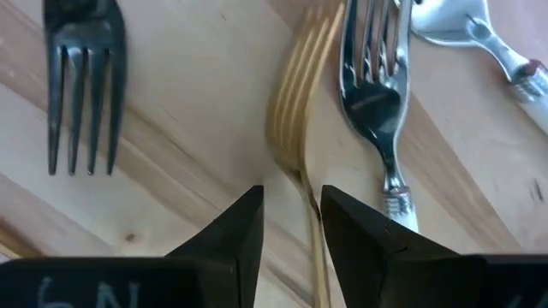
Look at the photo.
does the silver fork at pixel (374, 95) exceed 16 centimeters in distance from the camera
Yes or no?
No
does the black fork at pixel (81, 78) exceed 5 centimeters in distance from the camera
Yes or no?
Yes
does the gold fork at pixel (295, 128) exceed 20 centimeters in distance from the camera
Yes or no?
No
does the surface at (352, 80) exceed 6.4 centimeters in distance from the camera
Yes or no?
Yes
